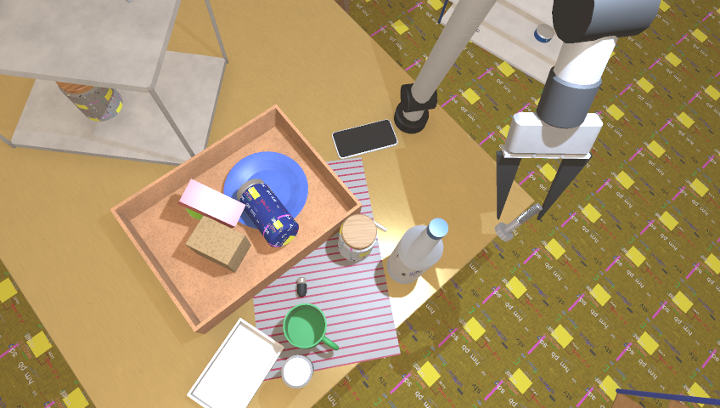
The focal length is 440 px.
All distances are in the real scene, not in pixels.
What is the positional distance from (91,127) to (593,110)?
6.946 ft

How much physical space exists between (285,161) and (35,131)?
21.79 inches

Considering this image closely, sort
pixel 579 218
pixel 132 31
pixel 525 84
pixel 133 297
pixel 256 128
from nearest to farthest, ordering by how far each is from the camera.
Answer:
1. pixel 132 31
2. pixel 133 297
3. pixel 256 128
4. pixel 579 218
5. pixel 525 84

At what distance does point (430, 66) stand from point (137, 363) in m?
0.79

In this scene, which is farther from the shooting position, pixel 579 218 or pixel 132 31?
pixel 579 218

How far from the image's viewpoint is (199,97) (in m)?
1.03

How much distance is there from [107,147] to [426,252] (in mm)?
739

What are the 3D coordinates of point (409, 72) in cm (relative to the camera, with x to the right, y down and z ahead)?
(24.1, -63.7, 212.5)

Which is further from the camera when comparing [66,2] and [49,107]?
[49,107]

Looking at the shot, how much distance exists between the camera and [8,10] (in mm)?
715

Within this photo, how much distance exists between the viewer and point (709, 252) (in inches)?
76.40

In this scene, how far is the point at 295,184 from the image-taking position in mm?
978

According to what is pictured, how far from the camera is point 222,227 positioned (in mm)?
857

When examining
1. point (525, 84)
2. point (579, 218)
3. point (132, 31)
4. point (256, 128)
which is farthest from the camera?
point (525, 84)

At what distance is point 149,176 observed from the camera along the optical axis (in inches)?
38.18

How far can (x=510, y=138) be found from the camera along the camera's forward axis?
51.6 centimetres

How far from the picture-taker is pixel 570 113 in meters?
0.47

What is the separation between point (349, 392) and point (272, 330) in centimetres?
88.2

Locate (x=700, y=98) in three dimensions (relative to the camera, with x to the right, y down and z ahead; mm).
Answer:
(1724, -536, 2218)

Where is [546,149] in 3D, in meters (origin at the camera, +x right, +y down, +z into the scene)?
(0.221, -0.065, 0.519)

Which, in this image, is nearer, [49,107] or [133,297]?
[133,297]

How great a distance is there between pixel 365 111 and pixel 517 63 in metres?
1.43

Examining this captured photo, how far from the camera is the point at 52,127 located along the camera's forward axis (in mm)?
972
